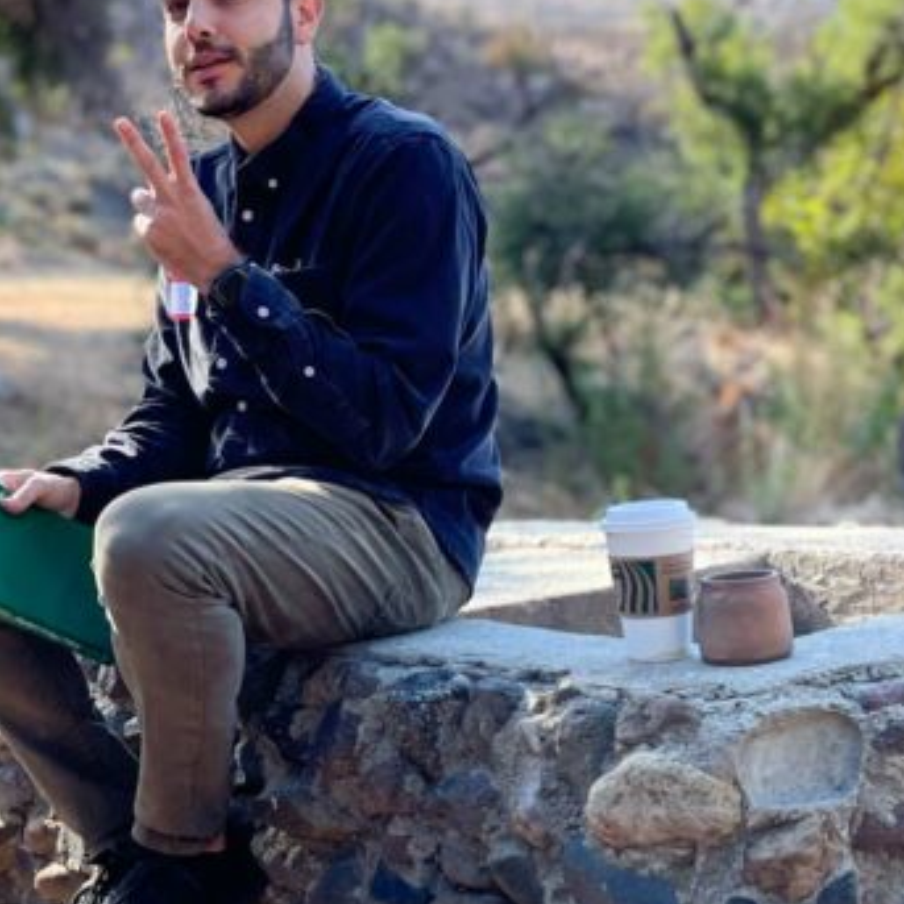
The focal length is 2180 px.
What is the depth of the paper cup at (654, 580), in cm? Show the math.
Edges: (647, 499), (656, 661)
Real size: about 22.4 cm
Apparent size = sqrt((656 - 647)^2 + (661 - 499)^2) = 162 px
Distance from the camera = focal length * real size / apparent size = 2180 * 22.4 / 162 = 301.4 cm
